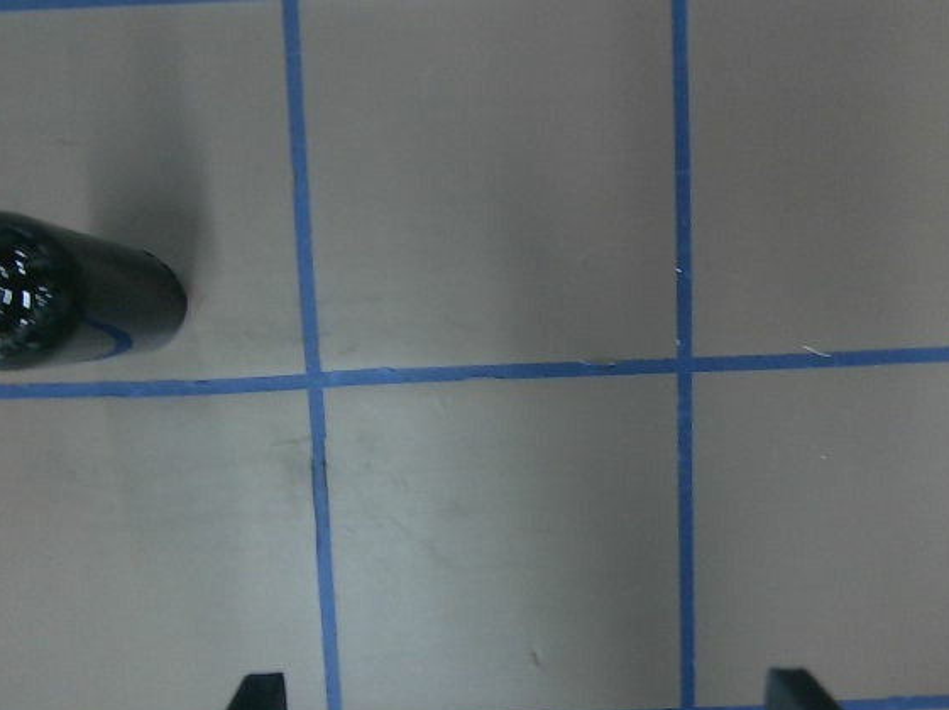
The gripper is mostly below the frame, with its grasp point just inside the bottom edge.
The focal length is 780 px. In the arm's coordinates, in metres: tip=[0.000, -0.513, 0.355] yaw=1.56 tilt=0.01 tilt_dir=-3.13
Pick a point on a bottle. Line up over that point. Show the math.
Bottle: pixel (17, 291)
Going straight down, the gripper lands at: (479, 444)
Gap right in the image ≈ -0.201 m
Gap up in the image ≈ 0.093 m
Image right, in the arm's axes = (cos(yaw), sin(yaw)) = (cos(1.56), sin(1.56)) = (0.011, 1.000)
Image up, in the arm's axes = (-sin(yaw), cos(yaw)) = (-1.000, 0.011)
Move = gap right · image right + gap up · image up = -0.201 · (0.011, 1.000) + 0.093 · (-1.000, 0.011) = (-0.095, -0.200) m
New position = tip + move = (0.000, -0.513) + (-0.095, -0.200) = (-0.095, -0.713) m
Distance to move = √((-0.095)² + (-0.200)²) = 0.221 m
Already lined up (within 0.02 m)? 0.221 ≥ 0.02, so no
